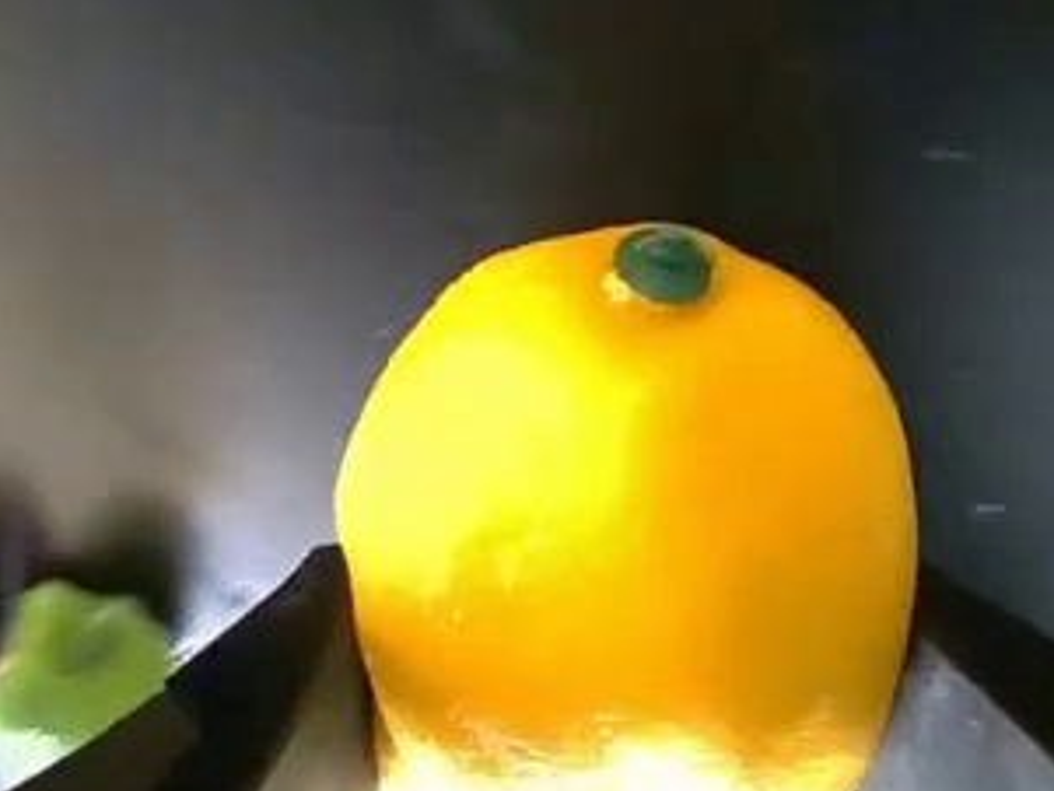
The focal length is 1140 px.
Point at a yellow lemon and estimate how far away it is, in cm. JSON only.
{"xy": [625, 523], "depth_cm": 7.7}
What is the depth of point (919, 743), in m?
0.082
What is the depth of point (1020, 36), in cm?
10.3
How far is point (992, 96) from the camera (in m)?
0.107
